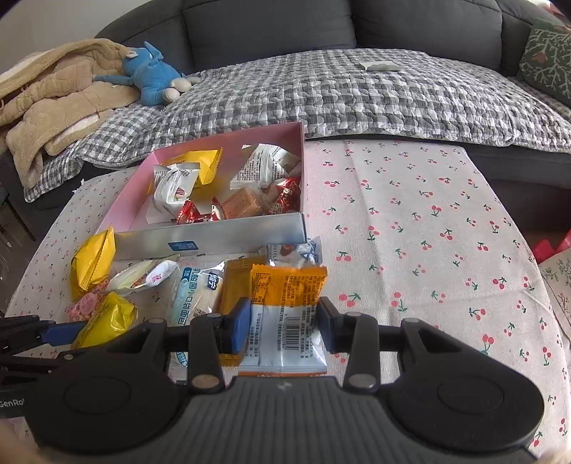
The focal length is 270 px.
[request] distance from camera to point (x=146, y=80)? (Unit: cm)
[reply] Close to 60.6 centimetres.
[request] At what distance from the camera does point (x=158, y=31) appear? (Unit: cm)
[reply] Looks like 67.2 centimetres.
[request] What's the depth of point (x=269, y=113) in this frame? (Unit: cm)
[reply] Roughly 39.3 centimetres.
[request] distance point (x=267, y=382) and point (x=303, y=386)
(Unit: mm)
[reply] Straight line: 8 millimetres.
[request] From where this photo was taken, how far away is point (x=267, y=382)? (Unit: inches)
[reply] It's roughly 2.2 inches from the lens.
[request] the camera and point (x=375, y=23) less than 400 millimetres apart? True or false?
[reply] false
